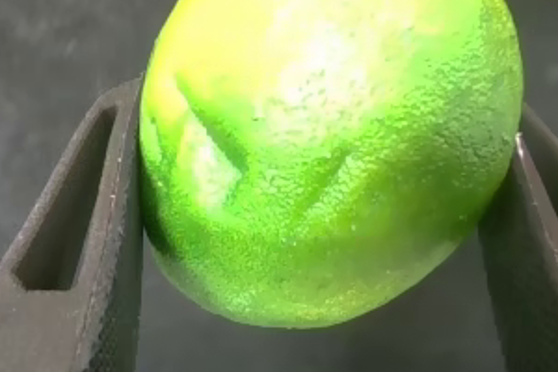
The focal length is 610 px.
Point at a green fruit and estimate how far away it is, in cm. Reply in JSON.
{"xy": [333, 84], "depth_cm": 8.7}
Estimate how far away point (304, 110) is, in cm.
8.7
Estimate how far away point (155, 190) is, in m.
0.10
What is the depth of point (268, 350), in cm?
24.2
